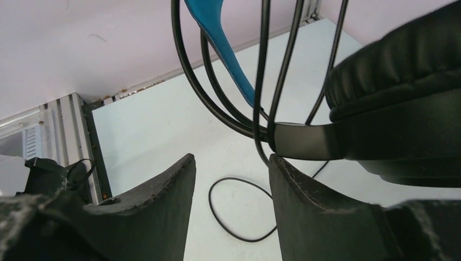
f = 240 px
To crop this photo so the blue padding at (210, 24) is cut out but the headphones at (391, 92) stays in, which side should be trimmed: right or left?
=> left
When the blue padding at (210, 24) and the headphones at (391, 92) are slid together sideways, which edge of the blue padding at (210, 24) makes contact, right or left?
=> right
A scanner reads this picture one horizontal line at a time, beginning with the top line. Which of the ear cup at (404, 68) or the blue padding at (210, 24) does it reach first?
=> the blue padding
